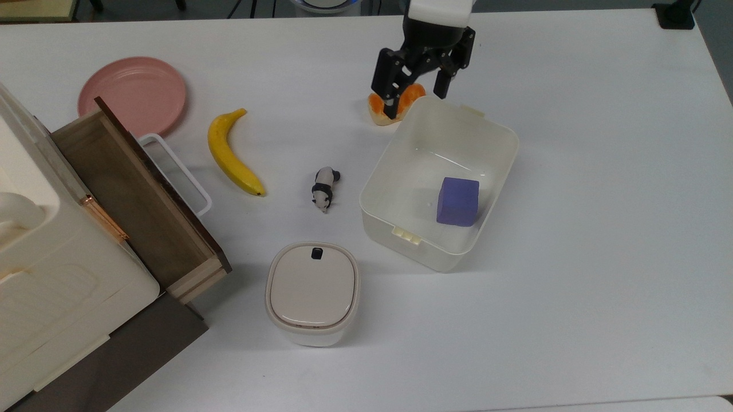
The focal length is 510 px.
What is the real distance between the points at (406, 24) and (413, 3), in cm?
9.0
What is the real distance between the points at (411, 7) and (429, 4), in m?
0.019
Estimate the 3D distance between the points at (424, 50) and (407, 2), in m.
0.062
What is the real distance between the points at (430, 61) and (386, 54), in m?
0.063
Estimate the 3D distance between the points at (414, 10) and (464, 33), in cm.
16.4
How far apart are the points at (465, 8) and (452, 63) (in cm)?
15.8
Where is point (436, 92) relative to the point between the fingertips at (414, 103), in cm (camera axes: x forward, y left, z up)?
1.8, -3.3, 2.0
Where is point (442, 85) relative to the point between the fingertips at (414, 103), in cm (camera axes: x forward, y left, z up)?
-0.1, -4.0, 2.6
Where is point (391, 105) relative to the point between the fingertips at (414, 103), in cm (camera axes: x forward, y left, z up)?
-4.1, 3.4, -1.0
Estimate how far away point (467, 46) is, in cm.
67.6
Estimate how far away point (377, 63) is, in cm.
63.0
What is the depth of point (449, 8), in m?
0.517
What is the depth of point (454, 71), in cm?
70.1
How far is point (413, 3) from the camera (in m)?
0.520
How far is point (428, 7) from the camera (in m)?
0.519
